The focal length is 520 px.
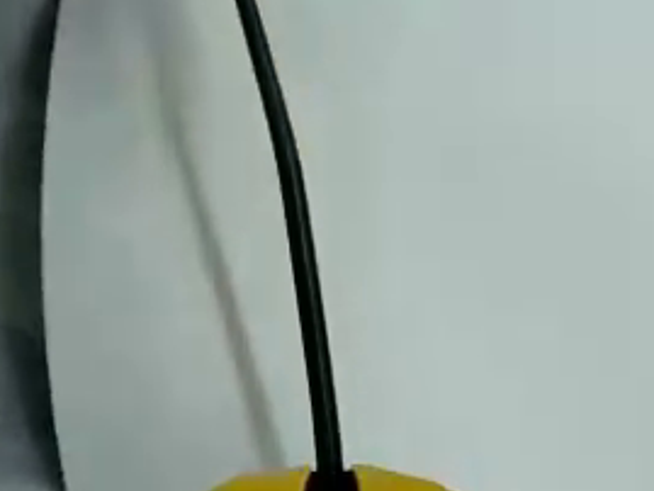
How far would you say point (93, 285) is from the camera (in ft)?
0.636

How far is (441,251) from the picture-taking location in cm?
20.0

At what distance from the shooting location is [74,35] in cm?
29.2

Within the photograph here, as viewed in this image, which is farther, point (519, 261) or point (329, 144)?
point (329, 144)

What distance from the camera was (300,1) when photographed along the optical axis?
0.297 meters

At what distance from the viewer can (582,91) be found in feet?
0.827

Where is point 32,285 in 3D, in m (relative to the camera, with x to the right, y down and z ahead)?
(-0.141, 0.021, 0.219)

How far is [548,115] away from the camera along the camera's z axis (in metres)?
0.241

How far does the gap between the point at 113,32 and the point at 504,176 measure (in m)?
0.249

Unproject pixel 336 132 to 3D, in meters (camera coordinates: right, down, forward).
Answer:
(0.005, -0.052, 0.235)

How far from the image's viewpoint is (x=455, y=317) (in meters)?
0.186

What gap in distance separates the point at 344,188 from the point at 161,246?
80mm

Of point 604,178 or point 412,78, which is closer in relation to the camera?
point 604,178

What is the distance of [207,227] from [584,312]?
15.6cm

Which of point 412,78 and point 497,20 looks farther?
point 497,20

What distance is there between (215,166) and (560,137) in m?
0.167

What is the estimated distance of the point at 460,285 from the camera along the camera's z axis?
19.3 centimetres

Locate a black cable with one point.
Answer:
(278,139)
